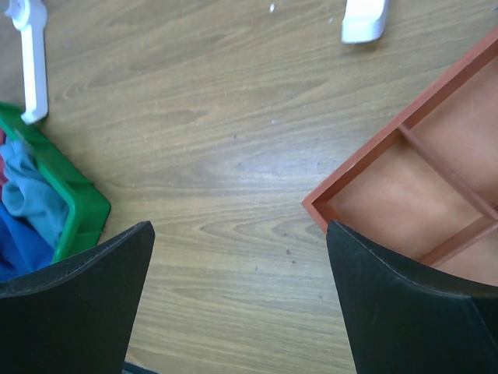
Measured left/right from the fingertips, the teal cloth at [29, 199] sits 27.1 centimeters left.
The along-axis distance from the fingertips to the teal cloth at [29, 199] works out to 15.6 centimeters.
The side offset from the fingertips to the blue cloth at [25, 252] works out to 28.8 centimeters left.
